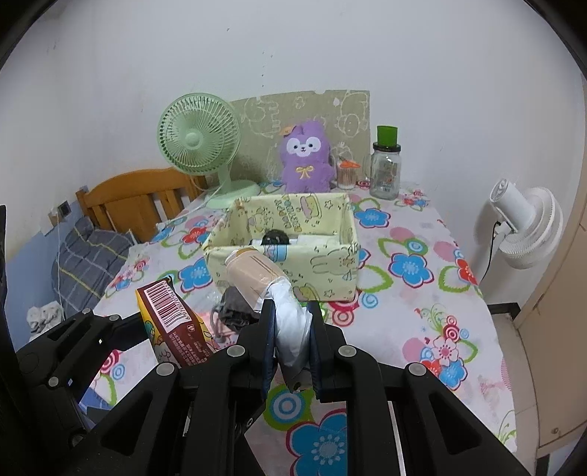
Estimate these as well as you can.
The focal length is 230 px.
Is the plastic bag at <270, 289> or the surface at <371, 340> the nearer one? It looks like the plastic bag at <270, 289> is nearer.
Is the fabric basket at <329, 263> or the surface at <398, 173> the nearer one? It looks like the fabric basket at <329, 263> is nearer.
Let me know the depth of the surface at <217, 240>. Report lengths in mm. Depth: 310 mm.
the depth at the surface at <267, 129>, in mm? 641 mm or so.
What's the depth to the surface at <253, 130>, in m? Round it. That's 0.65 m.
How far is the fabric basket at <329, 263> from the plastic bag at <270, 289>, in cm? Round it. They're about 15 cm apart.
